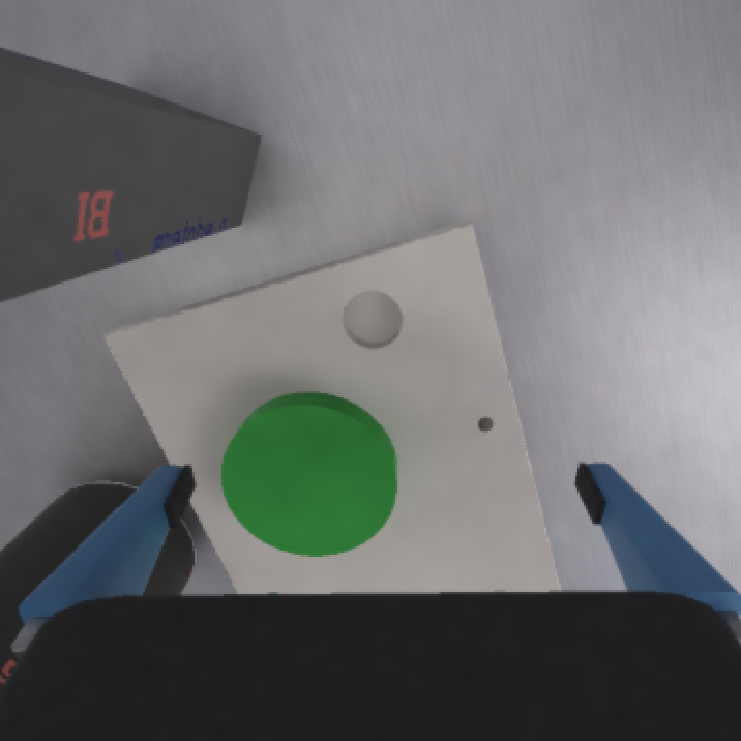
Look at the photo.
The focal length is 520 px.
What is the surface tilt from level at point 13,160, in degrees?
roughly 90°
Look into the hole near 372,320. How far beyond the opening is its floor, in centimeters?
roughly 0.6 cm
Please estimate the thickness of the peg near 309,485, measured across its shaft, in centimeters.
roughly 5.2 cm
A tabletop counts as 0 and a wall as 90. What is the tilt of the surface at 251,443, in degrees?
roughly 0°
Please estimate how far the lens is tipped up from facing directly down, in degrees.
roughly 21°
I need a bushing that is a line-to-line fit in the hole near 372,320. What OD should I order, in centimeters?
roughly 1.7 cm
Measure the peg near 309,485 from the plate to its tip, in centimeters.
roughly 0.9 cm
